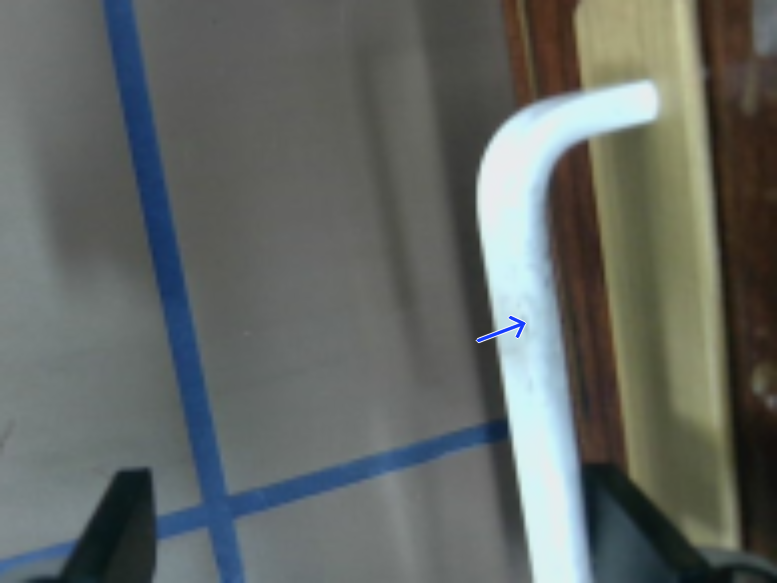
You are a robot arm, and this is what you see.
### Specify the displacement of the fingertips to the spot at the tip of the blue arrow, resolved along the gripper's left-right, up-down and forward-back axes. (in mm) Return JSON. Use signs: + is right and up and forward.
{"right_mm": 32, "up_mm": 41, "forward_mm": -14}

